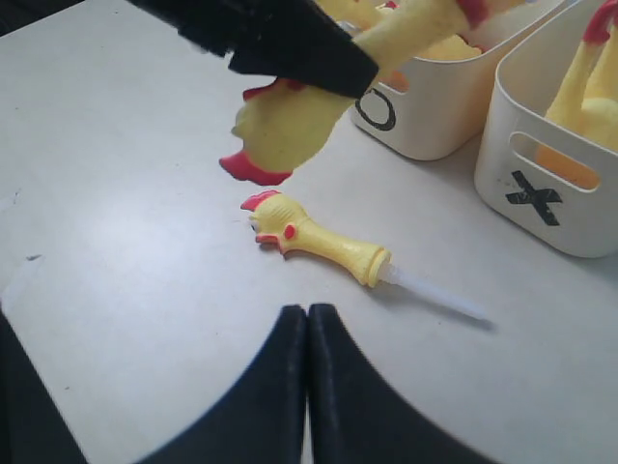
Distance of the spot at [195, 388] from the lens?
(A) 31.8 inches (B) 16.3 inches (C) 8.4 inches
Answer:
(B)
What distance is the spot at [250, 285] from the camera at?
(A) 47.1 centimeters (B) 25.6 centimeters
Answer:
(A)
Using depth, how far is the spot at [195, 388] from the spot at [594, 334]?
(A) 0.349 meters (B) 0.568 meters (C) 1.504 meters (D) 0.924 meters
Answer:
(A)
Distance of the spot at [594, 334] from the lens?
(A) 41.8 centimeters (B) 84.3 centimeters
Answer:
(A)
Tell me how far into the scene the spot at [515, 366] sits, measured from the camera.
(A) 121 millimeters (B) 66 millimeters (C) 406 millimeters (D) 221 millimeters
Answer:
(C)
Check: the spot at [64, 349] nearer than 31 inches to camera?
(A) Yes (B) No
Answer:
(A)
